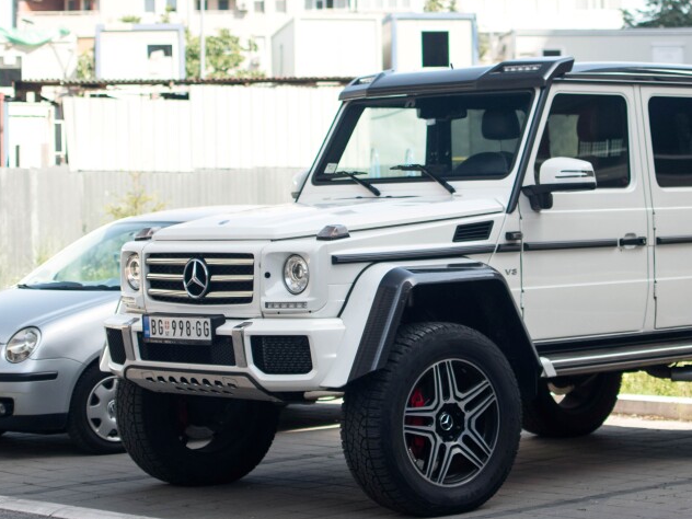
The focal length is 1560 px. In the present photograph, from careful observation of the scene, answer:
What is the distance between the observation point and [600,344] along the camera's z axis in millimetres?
8593

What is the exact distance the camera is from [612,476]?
9.03 meters

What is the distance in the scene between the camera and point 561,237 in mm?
8419

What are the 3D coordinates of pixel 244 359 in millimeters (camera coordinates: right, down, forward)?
(-484, 479, 7510)

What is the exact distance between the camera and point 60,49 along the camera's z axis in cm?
7765

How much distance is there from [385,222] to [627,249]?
1.72 metres

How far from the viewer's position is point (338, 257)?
7.48 m

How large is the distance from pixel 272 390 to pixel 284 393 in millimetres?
62

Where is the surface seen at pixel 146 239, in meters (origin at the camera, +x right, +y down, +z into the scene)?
(-1.06, -0.11, 8.37)

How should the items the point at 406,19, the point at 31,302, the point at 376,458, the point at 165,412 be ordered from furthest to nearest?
1. the point at 406,19
2. the point at 31,302
3. the point at 165,412
4. the point at 376,458

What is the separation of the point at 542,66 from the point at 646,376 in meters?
5.40

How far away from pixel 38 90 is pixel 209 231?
40649 millimetres

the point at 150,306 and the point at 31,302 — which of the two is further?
the point at 31,302

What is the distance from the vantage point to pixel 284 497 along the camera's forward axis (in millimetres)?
8579

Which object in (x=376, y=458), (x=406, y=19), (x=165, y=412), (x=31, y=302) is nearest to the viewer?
(x=376, y=458)

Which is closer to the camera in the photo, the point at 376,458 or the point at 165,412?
the point at 376,458

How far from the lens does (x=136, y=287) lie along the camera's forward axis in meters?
8.29

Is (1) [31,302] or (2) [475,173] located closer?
(2) [475,173]

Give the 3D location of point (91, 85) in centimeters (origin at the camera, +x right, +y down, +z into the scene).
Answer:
(-681, -465, 4201)

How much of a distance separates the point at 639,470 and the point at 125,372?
3147mm

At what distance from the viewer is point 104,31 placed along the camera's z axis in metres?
63.9

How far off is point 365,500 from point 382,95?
232 centimetres

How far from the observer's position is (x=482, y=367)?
25.5ft
